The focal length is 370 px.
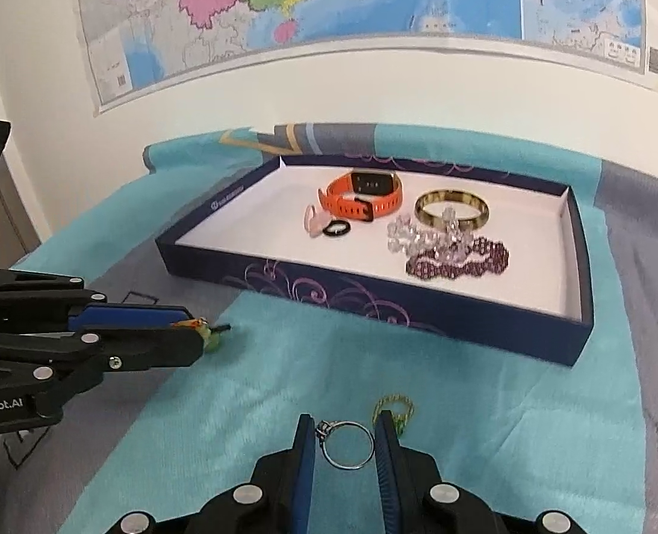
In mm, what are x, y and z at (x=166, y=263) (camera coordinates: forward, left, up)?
(280, 131, 7)

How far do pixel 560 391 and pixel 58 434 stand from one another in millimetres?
284

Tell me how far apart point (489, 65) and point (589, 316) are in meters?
0.300

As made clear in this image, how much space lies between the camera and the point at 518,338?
0.166 meters

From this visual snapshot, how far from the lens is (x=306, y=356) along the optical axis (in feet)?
0.631

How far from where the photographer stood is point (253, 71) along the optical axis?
458 mm

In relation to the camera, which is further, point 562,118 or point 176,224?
point 562,118

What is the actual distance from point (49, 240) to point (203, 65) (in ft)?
1.122

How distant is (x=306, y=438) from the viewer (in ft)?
0.327

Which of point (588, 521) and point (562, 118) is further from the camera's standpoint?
point (562, 118)

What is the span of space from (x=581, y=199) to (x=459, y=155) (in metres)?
0.141

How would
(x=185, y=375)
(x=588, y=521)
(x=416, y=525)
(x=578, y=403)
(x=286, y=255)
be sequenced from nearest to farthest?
1. (x=416, y=525)
2. (x=588, y=521)
3. (x=578, y=403)
4. (x=185, y=375)
5. (x=286, y=255)

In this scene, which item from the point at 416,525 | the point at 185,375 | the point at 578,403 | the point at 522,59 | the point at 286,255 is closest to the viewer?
the point at 416,525

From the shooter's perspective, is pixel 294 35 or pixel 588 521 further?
pixel 294 35

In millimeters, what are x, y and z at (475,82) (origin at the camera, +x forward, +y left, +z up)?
(343, -153, 207)

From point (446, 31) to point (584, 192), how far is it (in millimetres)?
223

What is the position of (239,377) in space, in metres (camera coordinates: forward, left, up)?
(0.186, 0.048, -0.058)

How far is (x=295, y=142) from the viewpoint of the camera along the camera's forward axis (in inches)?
18.30

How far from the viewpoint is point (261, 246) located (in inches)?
11.59

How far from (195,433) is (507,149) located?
379 millimetres

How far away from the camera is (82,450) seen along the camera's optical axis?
15.3 cm

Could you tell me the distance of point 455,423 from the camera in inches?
5.75

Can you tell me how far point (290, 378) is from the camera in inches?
7.14
